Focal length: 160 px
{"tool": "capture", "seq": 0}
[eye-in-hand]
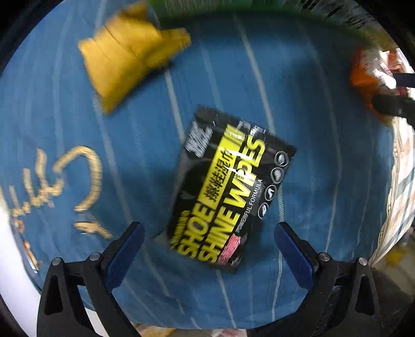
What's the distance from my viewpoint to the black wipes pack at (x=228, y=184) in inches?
4.5 inches.
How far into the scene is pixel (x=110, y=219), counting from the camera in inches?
5.0 inches.
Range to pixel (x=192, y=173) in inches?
4.4 inches.
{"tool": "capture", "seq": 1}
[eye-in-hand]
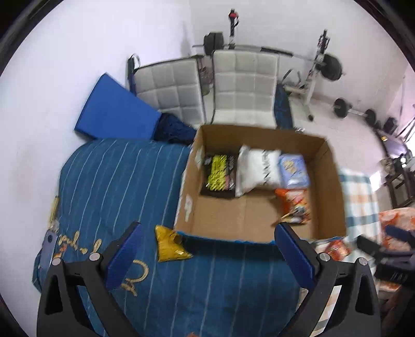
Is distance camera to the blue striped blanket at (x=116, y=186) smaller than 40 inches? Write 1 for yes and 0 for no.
1
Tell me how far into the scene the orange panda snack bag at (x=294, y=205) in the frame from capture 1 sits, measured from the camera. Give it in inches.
11.6 inches.
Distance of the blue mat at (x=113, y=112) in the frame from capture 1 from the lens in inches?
22.0 inches.
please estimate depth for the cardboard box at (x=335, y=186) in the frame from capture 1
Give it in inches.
11.0 inches.
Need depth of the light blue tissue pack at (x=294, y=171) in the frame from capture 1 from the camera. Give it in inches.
13.3 inches.
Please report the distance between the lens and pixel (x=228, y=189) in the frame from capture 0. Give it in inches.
4.6 inches.
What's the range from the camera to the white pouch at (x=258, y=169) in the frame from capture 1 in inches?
13.0 inches.
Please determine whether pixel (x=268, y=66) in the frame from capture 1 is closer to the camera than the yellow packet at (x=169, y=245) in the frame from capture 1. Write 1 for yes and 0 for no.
0
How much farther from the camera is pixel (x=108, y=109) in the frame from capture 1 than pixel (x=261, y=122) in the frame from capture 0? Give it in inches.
16.8 inches.
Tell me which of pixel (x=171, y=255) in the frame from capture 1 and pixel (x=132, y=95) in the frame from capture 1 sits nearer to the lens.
Pixel (x=171, y=255) in the frame from capture 1.
